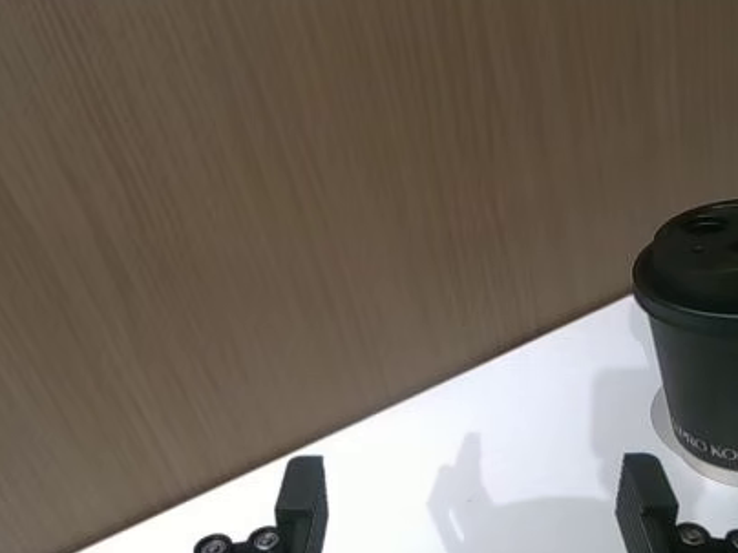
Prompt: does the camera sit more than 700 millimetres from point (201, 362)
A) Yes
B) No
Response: B)

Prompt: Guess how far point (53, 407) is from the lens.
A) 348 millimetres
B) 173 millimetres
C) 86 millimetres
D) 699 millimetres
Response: A)

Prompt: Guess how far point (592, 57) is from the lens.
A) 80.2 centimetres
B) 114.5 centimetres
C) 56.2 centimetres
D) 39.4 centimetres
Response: D)

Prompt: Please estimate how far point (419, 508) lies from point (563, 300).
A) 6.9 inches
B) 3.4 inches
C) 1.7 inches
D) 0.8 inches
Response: A)

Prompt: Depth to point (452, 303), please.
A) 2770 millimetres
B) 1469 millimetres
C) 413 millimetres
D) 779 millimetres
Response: C)

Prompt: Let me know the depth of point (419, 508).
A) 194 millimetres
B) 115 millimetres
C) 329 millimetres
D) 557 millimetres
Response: C)

